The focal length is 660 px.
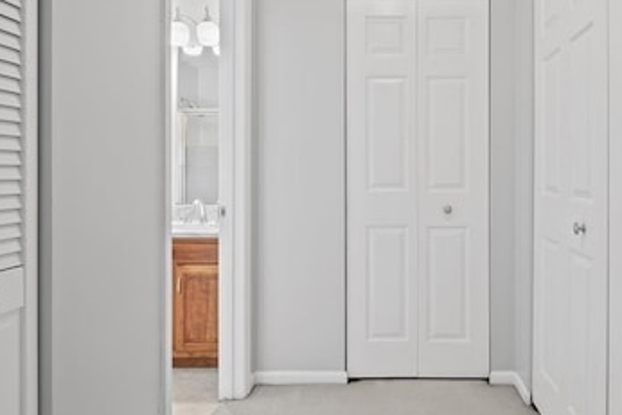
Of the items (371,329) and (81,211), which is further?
(371,329)

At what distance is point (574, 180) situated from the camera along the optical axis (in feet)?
7.84

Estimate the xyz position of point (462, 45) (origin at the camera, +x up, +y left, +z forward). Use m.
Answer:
(0.89, -0.84, 3.53)

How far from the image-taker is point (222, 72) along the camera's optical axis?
3414 millimetres

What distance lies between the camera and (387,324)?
144 inches

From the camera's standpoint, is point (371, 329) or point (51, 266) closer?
point (51, 266)

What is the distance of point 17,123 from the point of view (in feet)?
4.69

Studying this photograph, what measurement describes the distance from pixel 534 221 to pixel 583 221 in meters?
0.83

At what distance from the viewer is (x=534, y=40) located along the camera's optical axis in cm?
303

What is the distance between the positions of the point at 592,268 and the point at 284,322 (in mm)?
1915

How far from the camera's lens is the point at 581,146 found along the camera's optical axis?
2.27 metres

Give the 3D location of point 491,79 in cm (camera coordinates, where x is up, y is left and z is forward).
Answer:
(69, -98, 349)

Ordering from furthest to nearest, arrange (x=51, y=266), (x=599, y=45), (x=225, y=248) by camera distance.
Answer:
1. (x=225, y=248)
2. (x=599, y=45)
3. (x=51, y=266)

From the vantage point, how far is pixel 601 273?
2065mm

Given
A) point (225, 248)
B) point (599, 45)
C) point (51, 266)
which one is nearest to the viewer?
point (51, 266)

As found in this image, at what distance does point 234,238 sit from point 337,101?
91 centimetres

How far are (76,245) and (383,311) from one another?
2281 mm

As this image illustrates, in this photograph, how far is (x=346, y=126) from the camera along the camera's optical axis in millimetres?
3621

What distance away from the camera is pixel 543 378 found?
2927 mm

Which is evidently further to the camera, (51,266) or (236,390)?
(236,390)

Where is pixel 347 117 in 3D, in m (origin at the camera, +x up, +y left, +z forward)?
(0.50, -0.21, 3.63)

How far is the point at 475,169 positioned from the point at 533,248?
0.63 metres

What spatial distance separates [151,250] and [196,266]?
1873mm
